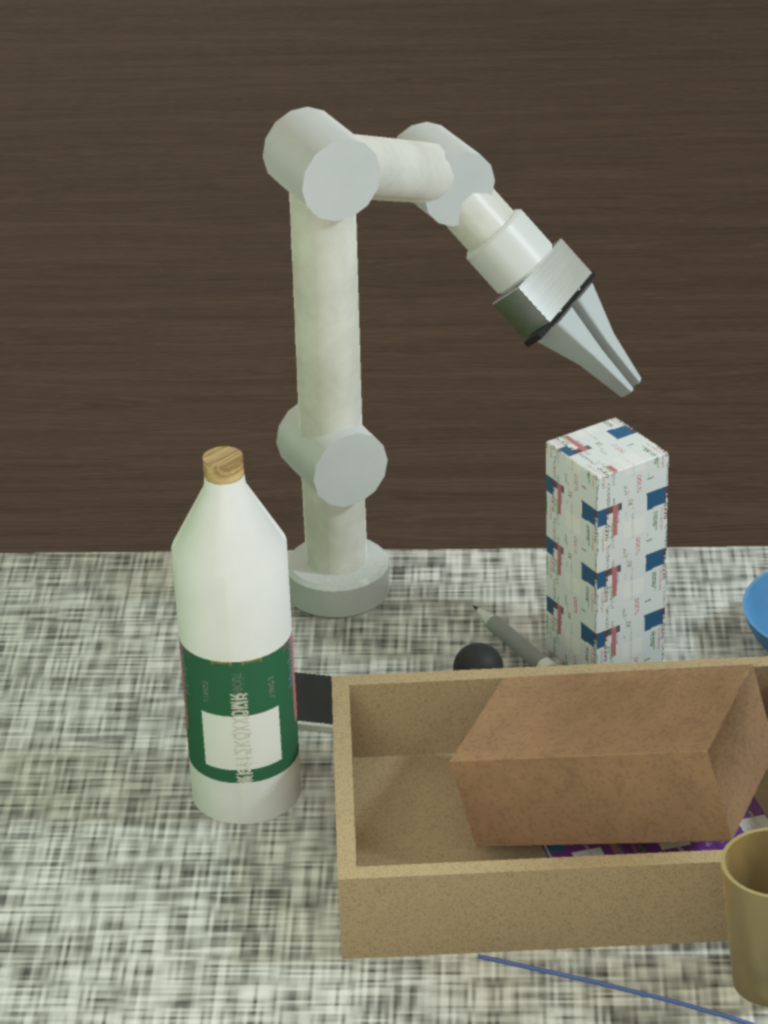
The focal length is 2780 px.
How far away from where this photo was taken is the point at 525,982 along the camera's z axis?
2029mm

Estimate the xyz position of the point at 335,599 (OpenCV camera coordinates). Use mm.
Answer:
(-42, 77, 2434)

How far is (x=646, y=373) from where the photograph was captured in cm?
418.9

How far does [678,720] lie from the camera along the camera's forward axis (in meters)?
2.078

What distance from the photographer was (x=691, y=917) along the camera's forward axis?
204.9 cm

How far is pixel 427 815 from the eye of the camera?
219.8 cm

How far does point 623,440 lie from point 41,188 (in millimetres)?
2712

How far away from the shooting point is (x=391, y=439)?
404.3cm

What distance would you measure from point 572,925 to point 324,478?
19.73 inches

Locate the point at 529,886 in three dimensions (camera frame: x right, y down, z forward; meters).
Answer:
(0.106, 0.273, 2.028)

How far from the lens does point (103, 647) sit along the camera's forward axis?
242.2 cm

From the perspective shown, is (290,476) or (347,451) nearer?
(347,451)

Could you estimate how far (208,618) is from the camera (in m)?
2.104

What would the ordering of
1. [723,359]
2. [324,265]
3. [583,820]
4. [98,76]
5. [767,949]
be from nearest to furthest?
[767,949]
[583,820]
[324,265]
[723,359]
[98,76]

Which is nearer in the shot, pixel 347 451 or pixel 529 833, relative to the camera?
pixel 529 833

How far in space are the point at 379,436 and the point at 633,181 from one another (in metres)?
0.963

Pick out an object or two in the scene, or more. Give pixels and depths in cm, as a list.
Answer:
- box [614, 757]: 206.1 cm
- marker [514, 639]: 238.7 cm

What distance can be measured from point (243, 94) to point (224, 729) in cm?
315.5
